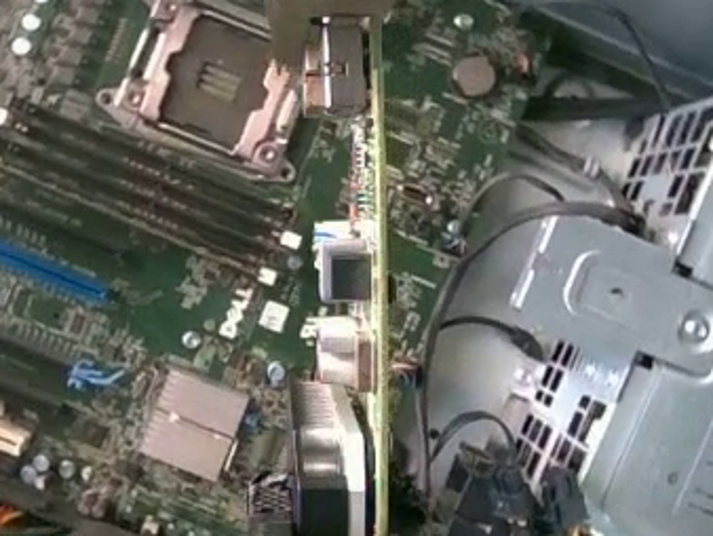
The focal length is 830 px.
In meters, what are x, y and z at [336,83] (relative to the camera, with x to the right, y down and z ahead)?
(-0.004, -0.031, 0.140)

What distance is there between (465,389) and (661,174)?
140mm

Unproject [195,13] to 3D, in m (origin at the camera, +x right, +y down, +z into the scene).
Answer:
(-0.078, -0.122, 0.392)

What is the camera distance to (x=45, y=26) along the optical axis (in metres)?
0.388

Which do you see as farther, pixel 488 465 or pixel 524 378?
pixel 524 378

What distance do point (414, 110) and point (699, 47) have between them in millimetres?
130

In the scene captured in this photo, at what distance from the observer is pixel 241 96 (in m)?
0.398

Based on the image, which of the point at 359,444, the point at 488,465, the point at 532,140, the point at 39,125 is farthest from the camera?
the point at 532,140

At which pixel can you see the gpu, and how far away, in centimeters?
(338, 486), 12.6 centimeters

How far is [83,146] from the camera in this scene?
1.284 ft

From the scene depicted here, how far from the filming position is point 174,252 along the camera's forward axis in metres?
0.400

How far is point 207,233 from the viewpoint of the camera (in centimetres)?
39.9

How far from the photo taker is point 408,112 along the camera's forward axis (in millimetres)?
410

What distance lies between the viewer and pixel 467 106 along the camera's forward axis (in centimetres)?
41.3

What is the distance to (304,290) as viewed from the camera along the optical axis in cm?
40.8

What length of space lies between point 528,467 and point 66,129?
273 millimetres

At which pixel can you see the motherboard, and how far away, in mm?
(152,300), 400 mm

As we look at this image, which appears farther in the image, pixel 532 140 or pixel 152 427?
pixel 532 140

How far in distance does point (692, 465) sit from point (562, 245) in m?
0.105
